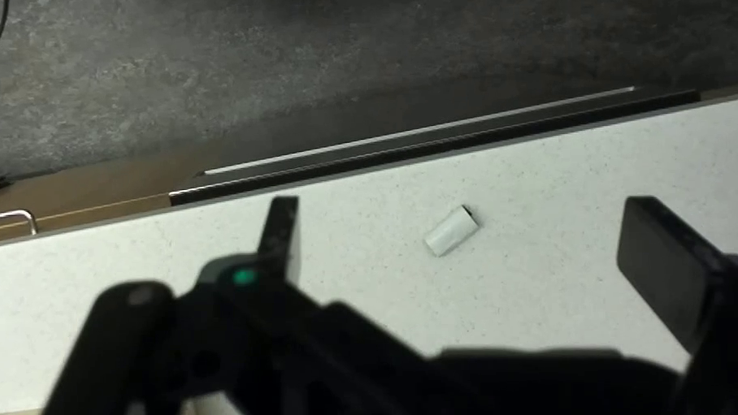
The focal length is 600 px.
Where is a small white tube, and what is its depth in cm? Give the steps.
Location: (457, 226)
Edge pixels: (430, 249), (471, 215)
Span in pixels = sqrt((471 - 430)^2 + (249 - 215)^2) = 53 px
Actual span ≈ 5.3 cm
Distance from the camera = focal length * actual span / span in pixels = 600 * 5.3 / 53 = 60.0 cm
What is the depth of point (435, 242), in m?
0.603
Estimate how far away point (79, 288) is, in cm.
62.5
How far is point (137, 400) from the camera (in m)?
0.085
